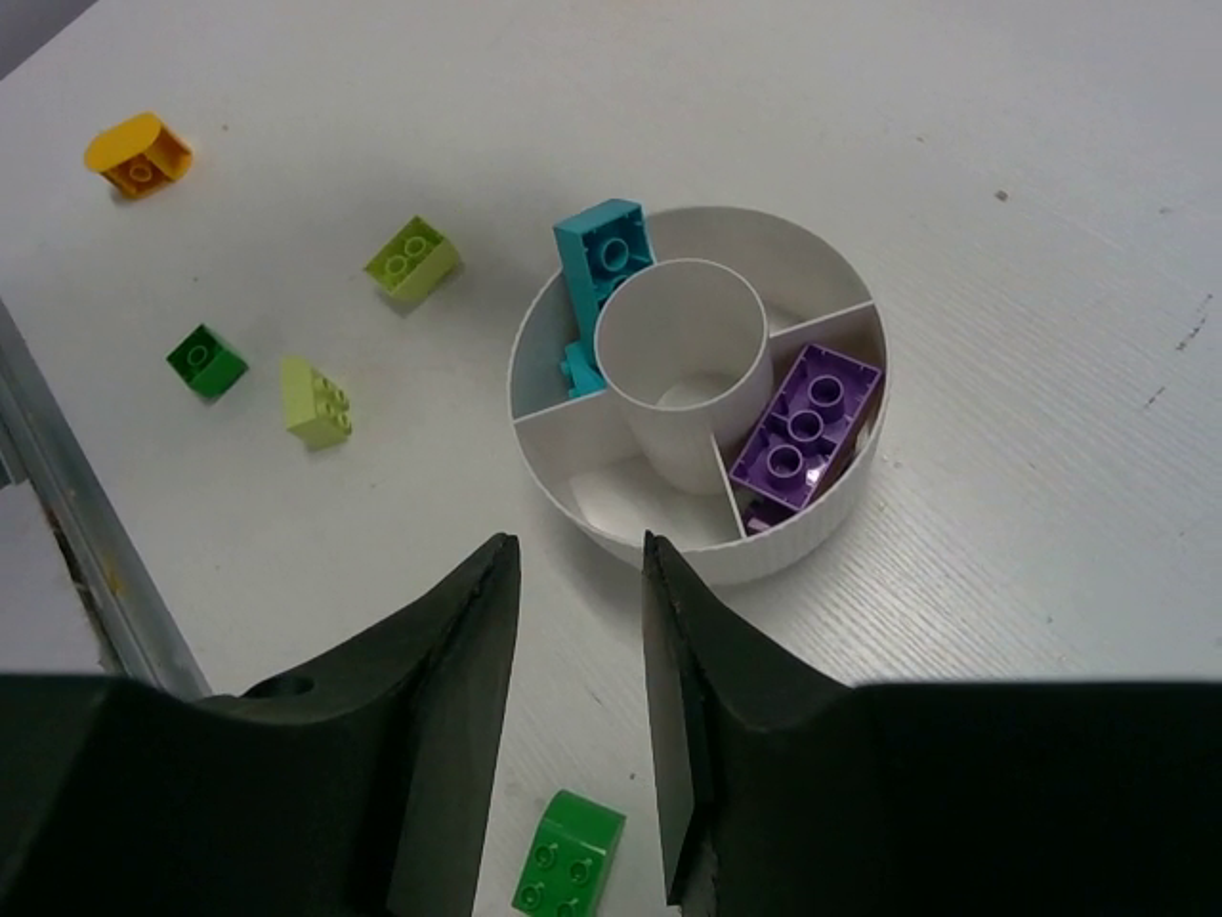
width of the orange brick?
Approximately 5.9 centimetres.
I'm wondering how far the orange brick at column 140, row 155 is from the central cup at column 678, row 365.
About 44.7 centimetres.
Given the central cup and the orange brick, return the one closer to the camera.
The central cup, by the look of it.
